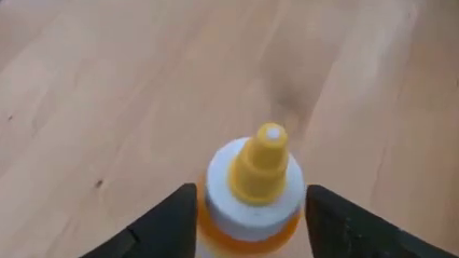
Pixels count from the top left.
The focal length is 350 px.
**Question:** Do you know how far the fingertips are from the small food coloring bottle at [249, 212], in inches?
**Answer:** 0.4 in in a straight line.

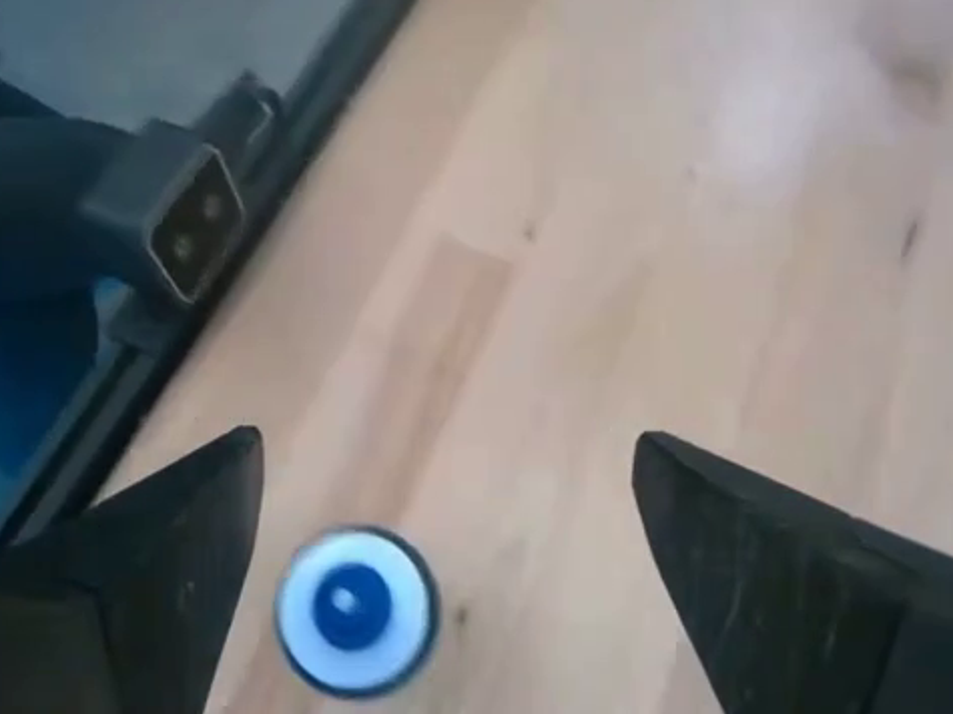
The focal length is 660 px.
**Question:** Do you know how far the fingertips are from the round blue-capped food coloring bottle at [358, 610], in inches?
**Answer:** 1.2 in in a straight line.

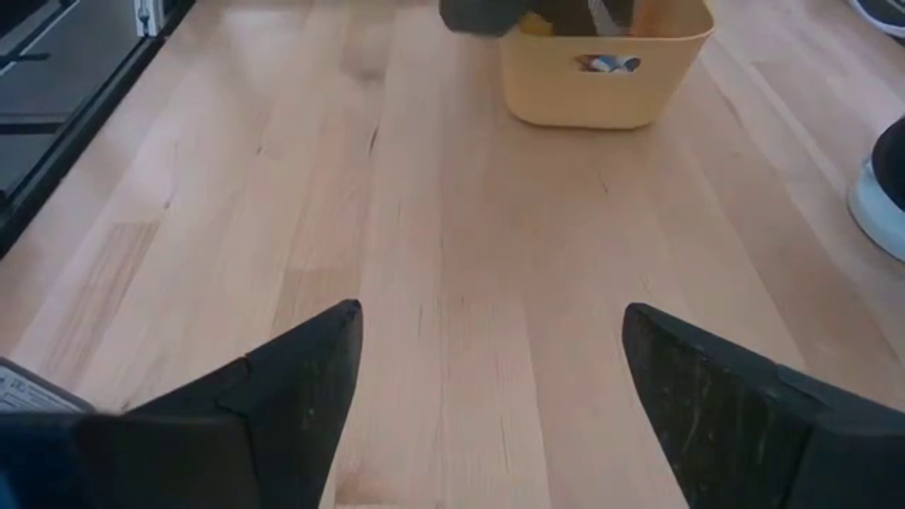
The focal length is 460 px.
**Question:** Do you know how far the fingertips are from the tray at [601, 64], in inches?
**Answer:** 10.3 in in a straight line.

